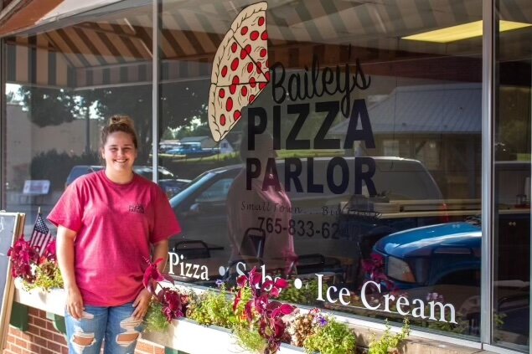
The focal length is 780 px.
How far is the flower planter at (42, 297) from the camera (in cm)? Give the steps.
Endpoints: (15, 291), (65, 303)
Physical size ≈ 34.4 cm
Apparent size = √((65 - 15)² + (303 - 291)²) = 51 px
Depth = focal length · physical size / apparent size = 780 · 34.4 / 51 = 526.1 cm
